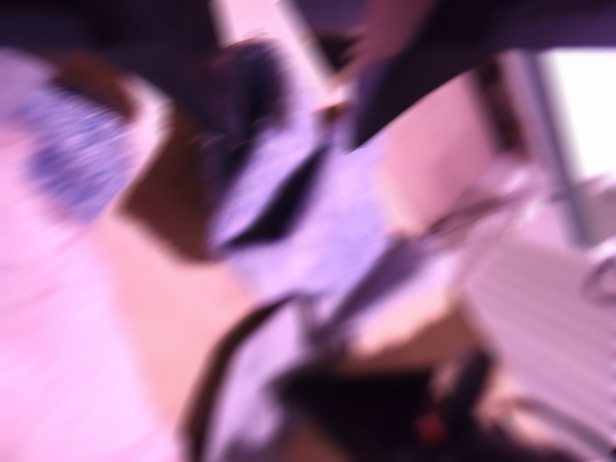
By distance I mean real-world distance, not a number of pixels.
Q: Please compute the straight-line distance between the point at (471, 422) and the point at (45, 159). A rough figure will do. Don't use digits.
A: seven inches
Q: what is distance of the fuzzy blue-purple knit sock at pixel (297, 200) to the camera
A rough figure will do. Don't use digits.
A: six inches
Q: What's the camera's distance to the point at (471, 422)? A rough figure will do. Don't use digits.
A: seven inches
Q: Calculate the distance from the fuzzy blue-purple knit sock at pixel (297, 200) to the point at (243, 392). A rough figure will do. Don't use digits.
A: four inches
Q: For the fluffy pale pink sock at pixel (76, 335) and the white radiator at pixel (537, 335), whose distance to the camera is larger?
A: the white radiator
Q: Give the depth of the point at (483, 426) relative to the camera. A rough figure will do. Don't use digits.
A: seven inches
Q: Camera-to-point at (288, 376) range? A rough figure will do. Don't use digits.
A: ten inches
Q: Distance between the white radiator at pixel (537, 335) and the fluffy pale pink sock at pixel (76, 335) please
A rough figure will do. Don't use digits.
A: thirty-nine inches
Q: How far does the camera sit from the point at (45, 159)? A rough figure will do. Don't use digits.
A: six inches
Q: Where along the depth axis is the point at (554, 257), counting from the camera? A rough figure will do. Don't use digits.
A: forty-two inches
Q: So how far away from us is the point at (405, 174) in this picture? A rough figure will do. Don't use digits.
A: fifty-one inches
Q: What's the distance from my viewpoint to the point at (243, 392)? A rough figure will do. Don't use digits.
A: nine inches
